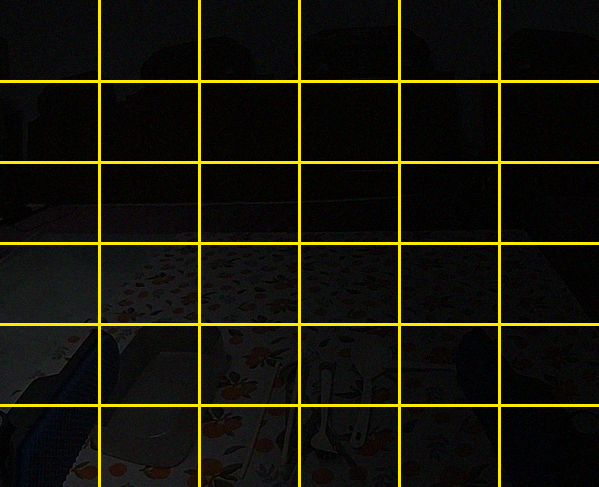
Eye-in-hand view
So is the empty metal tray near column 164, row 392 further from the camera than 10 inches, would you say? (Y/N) Y
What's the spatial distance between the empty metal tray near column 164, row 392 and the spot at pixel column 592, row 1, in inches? Around 76.5 inches.
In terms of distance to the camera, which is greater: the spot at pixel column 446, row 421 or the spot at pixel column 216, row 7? The spot at pixel column 216, row 7, by depth.
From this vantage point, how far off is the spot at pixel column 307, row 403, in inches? Looks like 18.6 inches.
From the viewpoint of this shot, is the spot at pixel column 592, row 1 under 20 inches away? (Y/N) N
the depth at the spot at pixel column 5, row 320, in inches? 26.4 inches, roughly.
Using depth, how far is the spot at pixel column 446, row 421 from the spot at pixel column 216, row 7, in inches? About 67.1 inches.
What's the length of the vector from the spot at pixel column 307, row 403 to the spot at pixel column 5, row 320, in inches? Somewhere around 24.9 inches.
